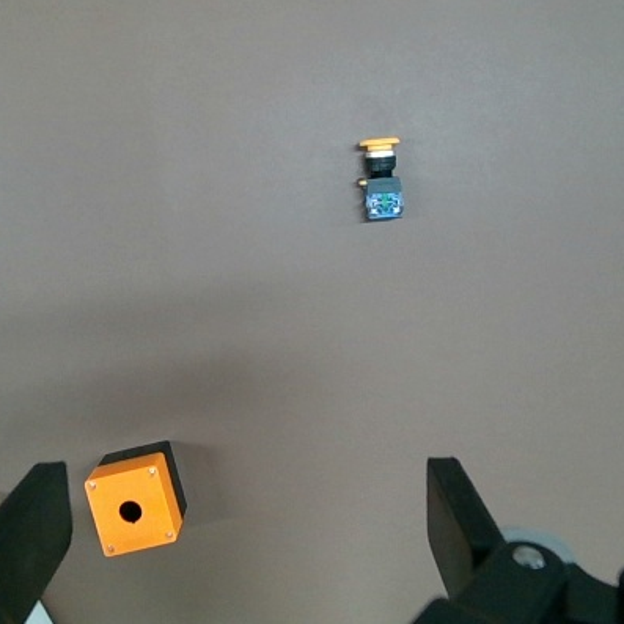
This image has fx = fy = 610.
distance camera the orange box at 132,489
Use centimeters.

around 57.2 centimeters

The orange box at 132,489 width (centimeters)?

around 8.5 centimeters

